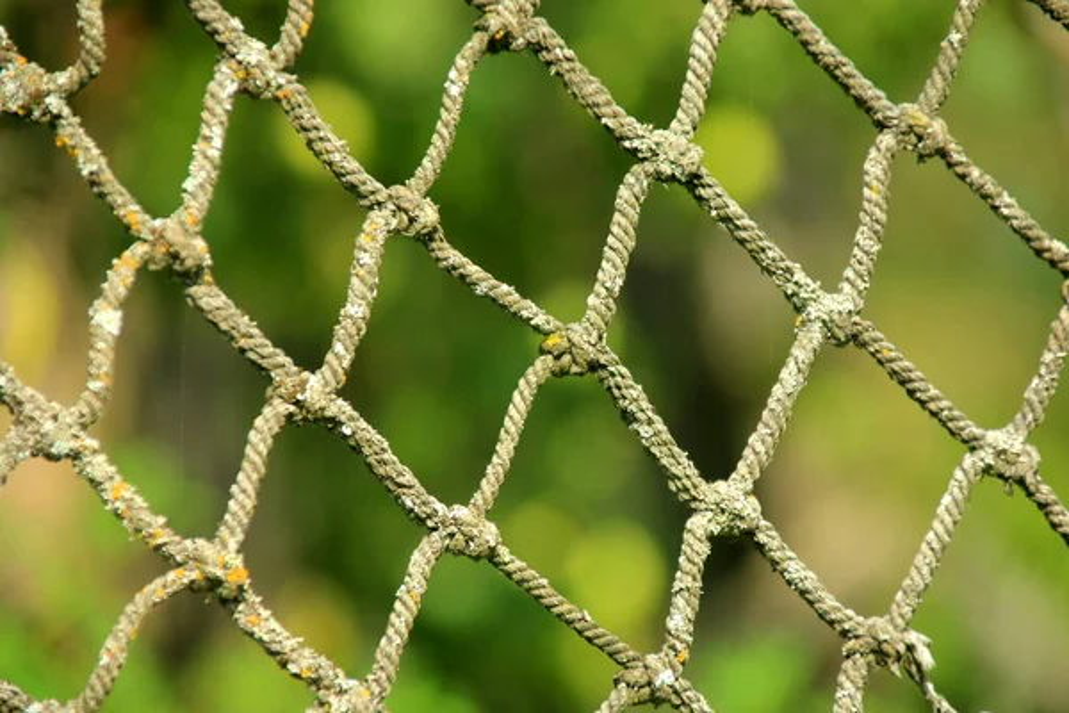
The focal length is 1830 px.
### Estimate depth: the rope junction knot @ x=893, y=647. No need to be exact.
That's 15in.

